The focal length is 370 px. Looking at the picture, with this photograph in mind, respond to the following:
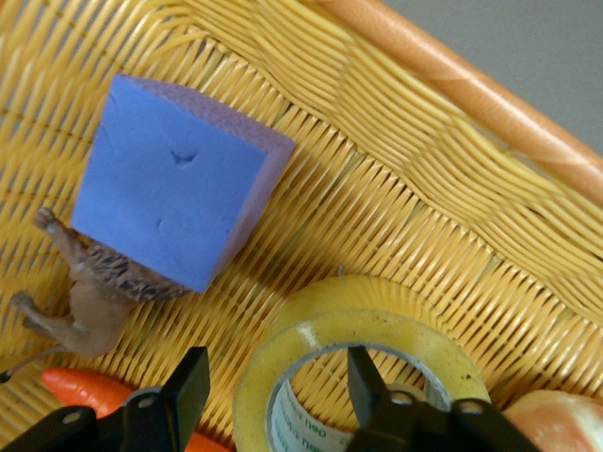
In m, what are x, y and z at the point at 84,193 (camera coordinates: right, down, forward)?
(-0.080, -0.012, 0.132)

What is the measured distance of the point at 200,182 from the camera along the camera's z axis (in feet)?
0.42

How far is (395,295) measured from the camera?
0.16 meters

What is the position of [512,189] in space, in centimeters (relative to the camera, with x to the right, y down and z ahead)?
(7.6, -1.4, 13.2)

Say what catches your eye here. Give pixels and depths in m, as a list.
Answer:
- tape [315, 333]: 0.138 m

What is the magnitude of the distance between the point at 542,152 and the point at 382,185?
0.08m

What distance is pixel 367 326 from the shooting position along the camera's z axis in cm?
13.5

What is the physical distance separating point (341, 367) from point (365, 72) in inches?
5.88

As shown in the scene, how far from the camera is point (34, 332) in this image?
209 mm

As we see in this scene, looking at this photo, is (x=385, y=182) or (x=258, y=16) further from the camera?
(x=385, y=182)

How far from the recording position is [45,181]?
17.5cm

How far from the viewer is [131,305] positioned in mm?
185

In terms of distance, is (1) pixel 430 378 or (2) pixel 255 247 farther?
(2) pixel 255 247

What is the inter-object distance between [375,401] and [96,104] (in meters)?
0.18

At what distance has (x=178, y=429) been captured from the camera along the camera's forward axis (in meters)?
0.12

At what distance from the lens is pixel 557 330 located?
182 mm

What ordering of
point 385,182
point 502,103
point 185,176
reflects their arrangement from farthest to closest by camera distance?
point 385,182 > point 185,176 > point 502,103

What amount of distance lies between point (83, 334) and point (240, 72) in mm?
155
